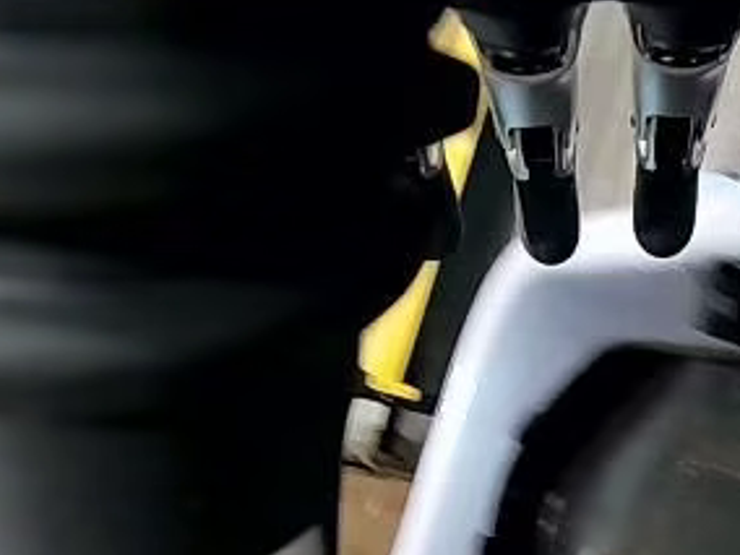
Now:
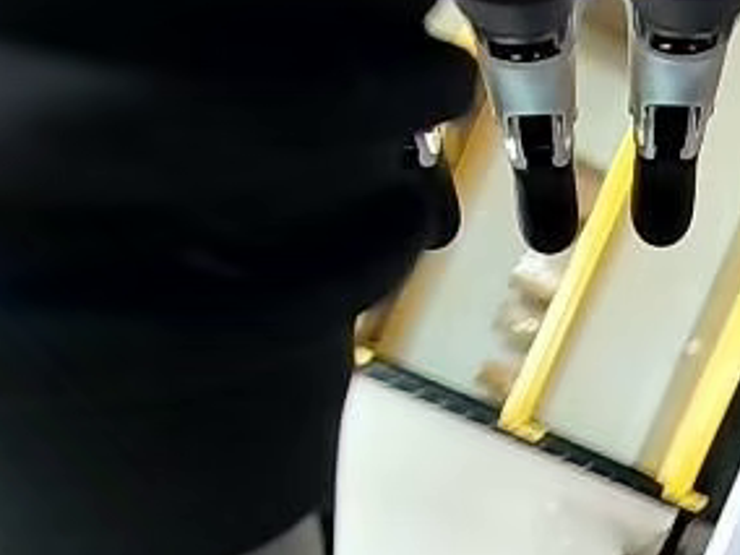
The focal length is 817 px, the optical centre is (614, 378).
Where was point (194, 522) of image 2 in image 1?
on the gripper
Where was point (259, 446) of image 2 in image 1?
on the gripper
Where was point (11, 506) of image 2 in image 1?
on the gripper
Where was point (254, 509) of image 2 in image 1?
on the gripper
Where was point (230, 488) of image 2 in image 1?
on the gripper
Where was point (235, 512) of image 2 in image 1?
on the gripper
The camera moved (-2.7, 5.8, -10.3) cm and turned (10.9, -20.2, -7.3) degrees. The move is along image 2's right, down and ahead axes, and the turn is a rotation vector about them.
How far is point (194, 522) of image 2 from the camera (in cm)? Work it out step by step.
Same point in image 1: it moves with the camera, so can't triangulate
Depth by eye ≈ 6.2 cm
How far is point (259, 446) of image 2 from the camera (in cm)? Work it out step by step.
Same point in image 1: it moves with the camera, so can't triangulate
Depth by eye ≈ 6.2 cm
